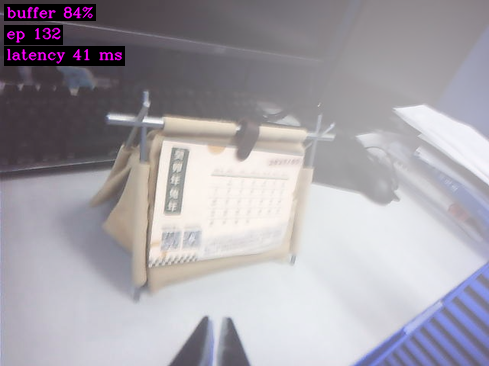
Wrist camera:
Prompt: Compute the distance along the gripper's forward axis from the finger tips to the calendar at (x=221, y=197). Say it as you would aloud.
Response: two hundred twenty-one millimetres

